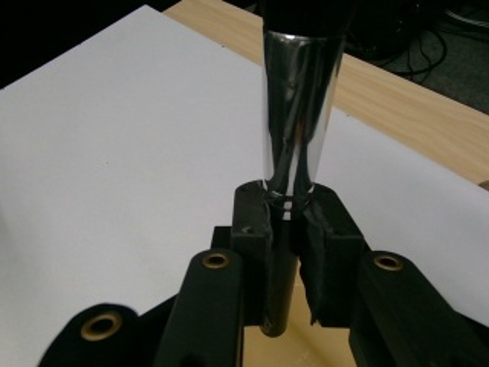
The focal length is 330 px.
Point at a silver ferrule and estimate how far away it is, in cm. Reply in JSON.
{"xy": [301, 57], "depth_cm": 6.5}
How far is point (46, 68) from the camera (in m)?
0.478
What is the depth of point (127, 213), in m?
0.306
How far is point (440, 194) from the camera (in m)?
0.260
